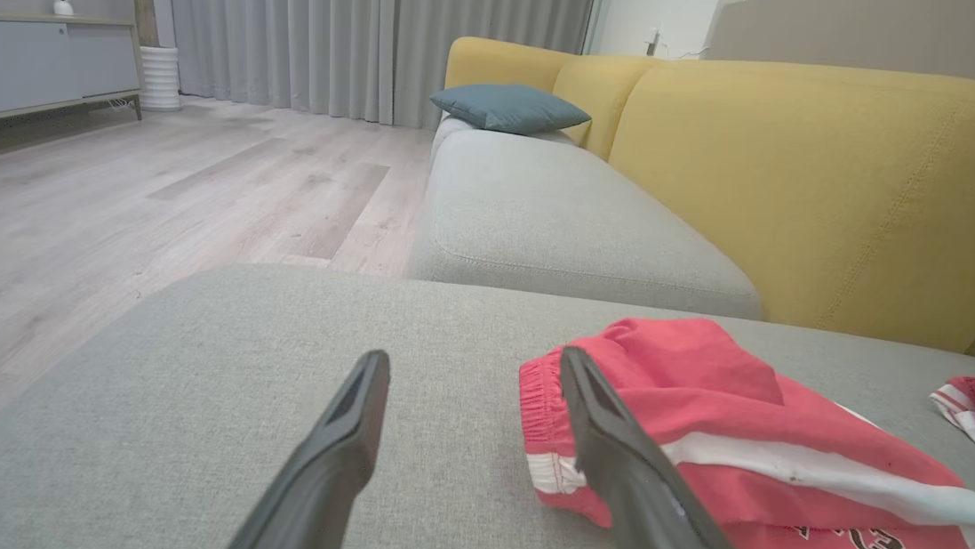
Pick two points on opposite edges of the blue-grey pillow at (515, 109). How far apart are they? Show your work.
Actual size ≈ 54.6 cm
Edges: (443, 109), (580, 109)
Size in the image = 580 − 443 = 137 px
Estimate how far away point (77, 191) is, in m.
1.439
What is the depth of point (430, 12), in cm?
315.8
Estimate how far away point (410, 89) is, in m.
3.421
